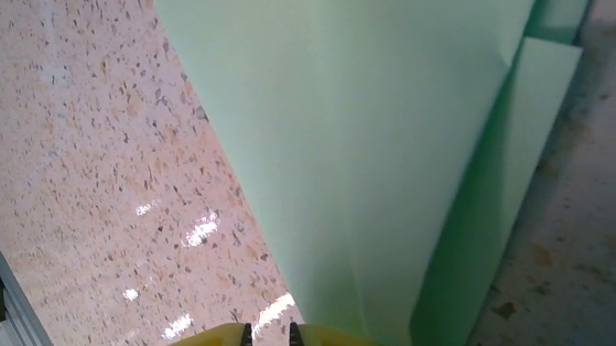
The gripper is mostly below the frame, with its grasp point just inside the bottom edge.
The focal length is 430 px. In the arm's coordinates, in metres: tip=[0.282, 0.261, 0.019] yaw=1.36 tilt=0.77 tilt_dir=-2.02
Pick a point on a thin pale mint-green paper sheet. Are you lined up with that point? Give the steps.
Thin pale mint-green paper sheet: pixel (487, 204)
Spot straight below the gripper: (309, 317)
Offset right in the picture ~ 0.036 m
Offset up in the picture ~ 0.037 m
Picture right, in the arm's axes = (cos(yaw), sin(yaw)) = (cos(1.36), sin(1.36)) = (0.209, 0.978)
Picture up, in the arm's axes = (-sin(yaw), cos(yaw)) = (-0.978, 0.209)
Move = offset right * picture right + offset up * picture up = 0.036 * (0.209, 0.978) + 0.037 * (-0.978, 0.209) = (-0.029, 0.043) m
Target = tip + move = (0.282, 0.261) + (-0.029, 0.043) = (0.253, 0.304) m
Distance to move = sqrt((-0.029)**2 + 0.043**2) = 0.052 m
Lined up (within 0.02 m)? 0.052 >= 0.02, so no
